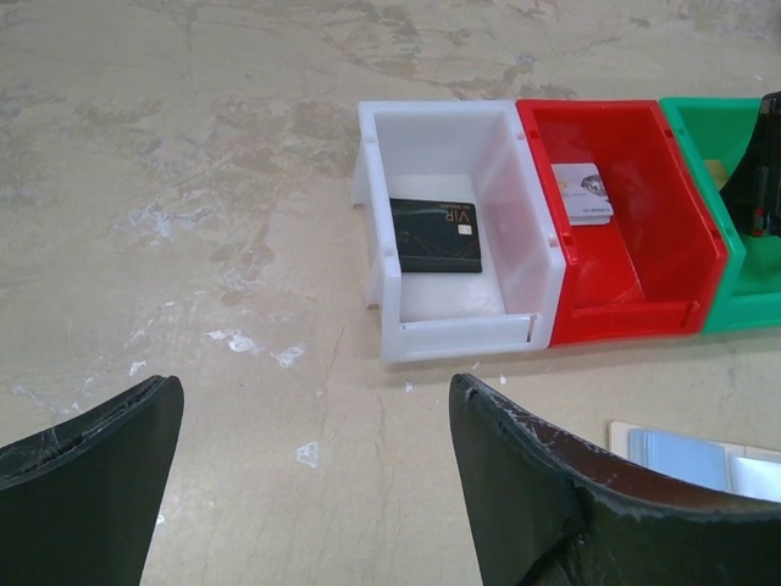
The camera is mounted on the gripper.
Seen by the camera, which item is not farther left, the black card near (435, 225) or the white card near (586, 200)?
the white card

To move the white card near (586, 200) away from the middle of the image, do I slide it left or right?
right

